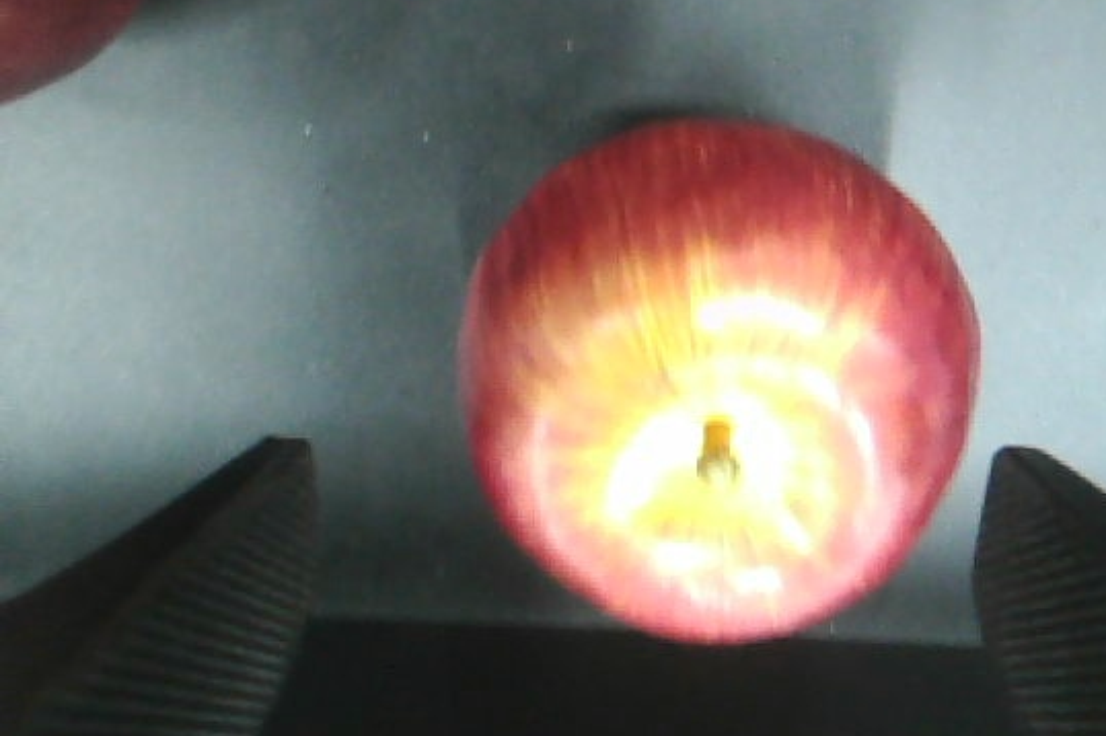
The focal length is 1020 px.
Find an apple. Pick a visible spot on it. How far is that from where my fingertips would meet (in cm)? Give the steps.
Where the fingertips would meet: at (667, 517), depth ~ 12.0 cm
Apple: at (720, 352), depth ~ 13.1 cm
Forward = object depth - fingertip depth = 13.1 - 12.0 = 1.1 cm
Right of the fingertips ~ 0.7 cm
Down from the fingertips ~ -1.9 cm
Total distance = sqrt(forward**2 + right**2 + down**2) = sqrt(1.1**2 + 0.7**2 + (-1.9)**2) = 2.3 cm
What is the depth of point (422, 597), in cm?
22.6
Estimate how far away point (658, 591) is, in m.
0.147
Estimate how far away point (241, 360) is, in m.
0.206
